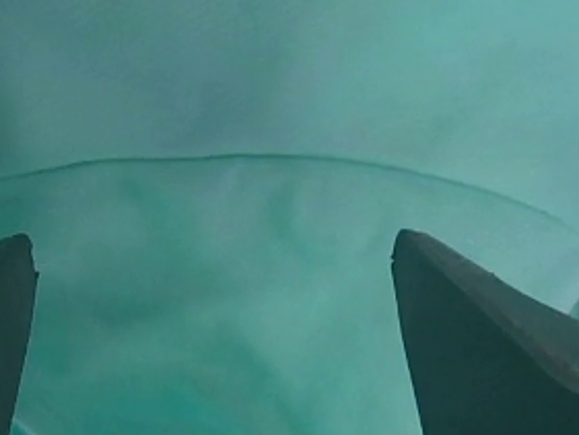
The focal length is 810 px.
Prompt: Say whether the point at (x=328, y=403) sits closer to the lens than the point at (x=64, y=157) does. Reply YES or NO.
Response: NO

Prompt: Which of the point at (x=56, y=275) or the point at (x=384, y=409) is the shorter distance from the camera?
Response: the point at (x=56, y=275)

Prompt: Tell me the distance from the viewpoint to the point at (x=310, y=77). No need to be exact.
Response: 7 inches

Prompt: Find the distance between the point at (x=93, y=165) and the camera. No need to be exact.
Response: 7 inches

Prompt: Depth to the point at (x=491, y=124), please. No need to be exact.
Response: 8 inches

